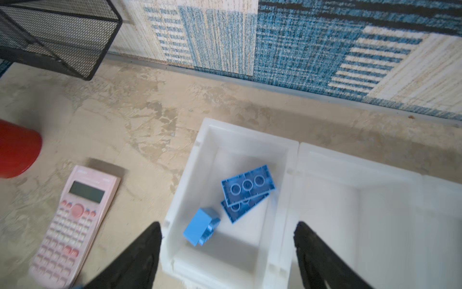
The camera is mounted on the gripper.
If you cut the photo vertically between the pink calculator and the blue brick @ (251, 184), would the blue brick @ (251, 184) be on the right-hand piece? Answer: Yes.
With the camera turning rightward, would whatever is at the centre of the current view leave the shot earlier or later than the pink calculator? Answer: Later.
